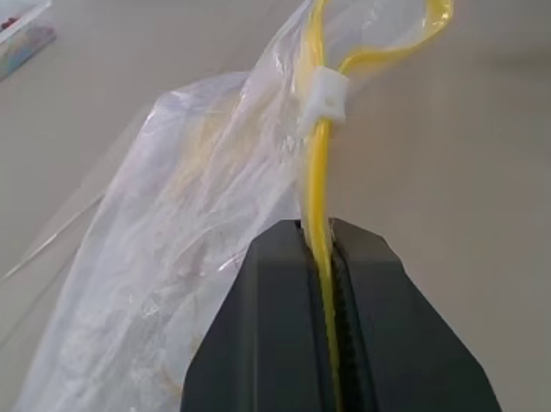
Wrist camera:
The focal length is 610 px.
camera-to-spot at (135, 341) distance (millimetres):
198
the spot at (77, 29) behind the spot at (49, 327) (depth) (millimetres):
199
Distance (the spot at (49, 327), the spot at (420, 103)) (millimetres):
161
